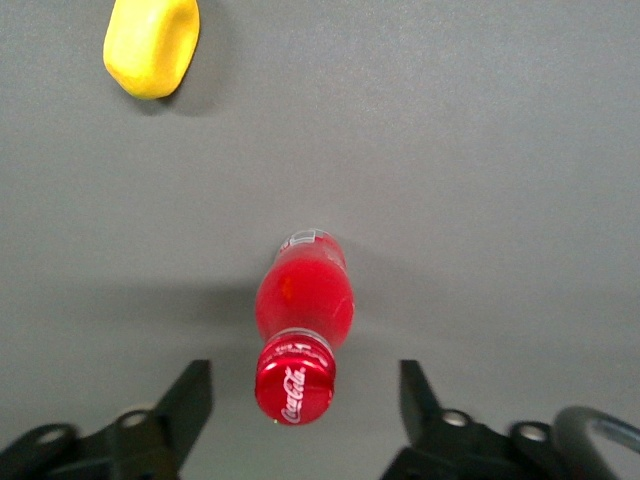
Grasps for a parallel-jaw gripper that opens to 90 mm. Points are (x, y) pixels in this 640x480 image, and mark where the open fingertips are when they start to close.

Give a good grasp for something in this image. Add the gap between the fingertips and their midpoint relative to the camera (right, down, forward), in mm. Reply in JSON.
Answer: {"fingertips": [[236, 344], [360, 351]], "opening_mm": 47, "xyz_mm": [-10, 41, 147]}

